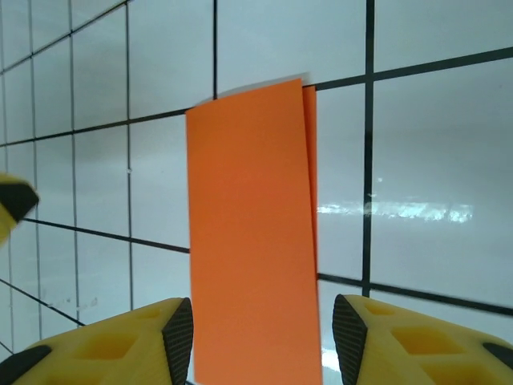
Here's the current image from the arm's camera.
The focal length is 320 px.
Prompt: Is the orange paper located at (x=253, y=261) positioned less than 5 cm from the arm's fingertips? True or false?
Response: false

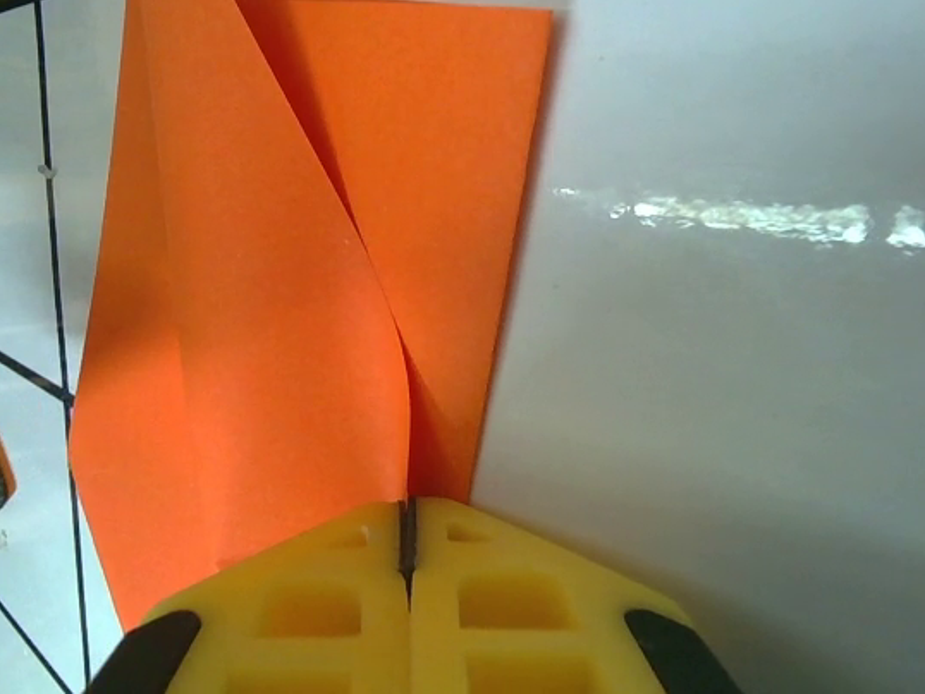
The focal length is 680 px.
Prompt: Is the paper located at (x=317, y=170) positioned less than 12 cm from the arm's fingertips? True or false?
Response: true

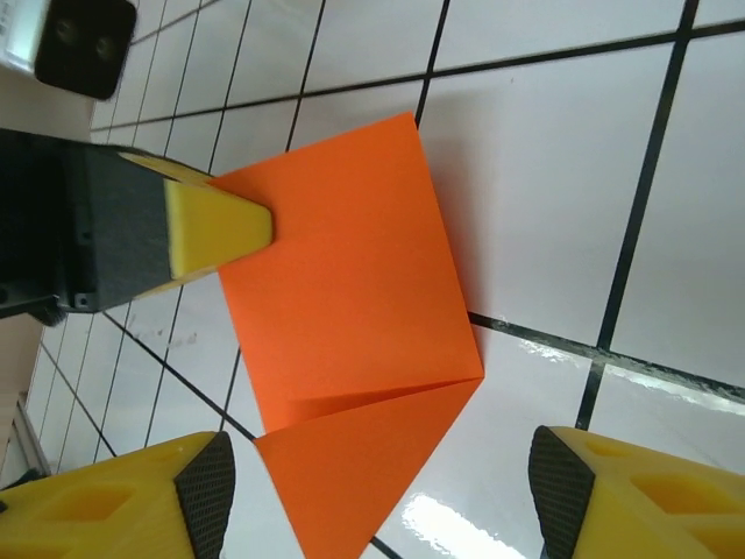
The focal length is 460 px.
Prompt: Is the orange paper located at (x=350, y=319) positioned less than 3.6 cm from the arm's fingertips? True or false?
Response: false

